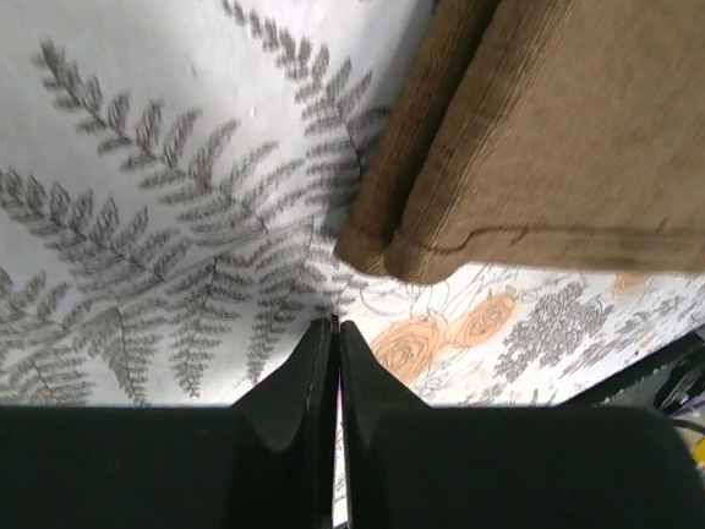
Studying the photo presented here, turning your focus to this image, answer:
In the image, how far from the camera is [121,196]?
3.75 inches

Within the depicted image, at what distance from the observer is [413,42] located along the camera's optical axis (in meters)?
0.109

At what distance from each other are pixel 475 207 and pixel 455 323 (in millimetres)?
66

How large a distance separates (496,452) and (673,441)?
0.012m

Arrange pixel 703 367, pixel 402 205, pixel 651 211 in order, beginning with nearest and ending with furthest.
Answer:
1. pixel 402 205
2. pixel 651 211
3. pixel 703 367

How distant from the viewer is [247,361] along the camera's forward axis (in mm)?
142

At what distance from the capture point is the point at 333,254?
0.440 ft

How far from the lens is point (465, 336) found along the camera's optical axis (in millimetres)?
201

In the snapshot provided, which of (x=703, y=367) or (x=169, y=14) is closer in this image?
(x=169, y=14)

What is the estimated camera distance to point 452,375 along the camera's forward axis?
0.708 feet

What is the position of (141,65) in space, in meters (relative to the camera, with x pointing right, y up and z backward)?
(-0.034, 0.032, -0.084)

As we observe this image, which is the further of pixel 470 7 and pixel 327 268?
pixel 327 268

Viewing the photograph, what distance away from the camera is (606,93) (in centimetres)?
14.3

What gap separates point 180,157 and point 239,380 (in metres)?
0.071

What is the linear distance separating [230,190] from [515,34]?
0.219ft

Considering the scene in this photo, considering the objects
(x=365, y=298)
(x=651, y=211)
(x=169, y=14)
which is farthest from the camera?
(x=651, y=211)

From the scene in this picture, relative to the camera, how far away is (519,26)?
10.7 centimetres

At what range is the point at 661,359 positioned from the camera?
39.8 centimetres

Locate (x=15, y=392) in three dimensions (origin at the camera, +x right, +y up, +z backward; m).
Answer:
(-0.071, -0.027, -0.108)

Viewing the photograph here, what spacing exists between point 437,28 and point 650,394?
0.421 meters

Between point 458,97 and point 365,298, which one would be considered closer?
point 458,97

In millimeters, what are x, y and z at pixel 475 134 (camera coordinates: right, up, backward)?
(27, 29, -116)

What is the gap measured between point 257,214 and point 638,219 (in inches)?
6.06
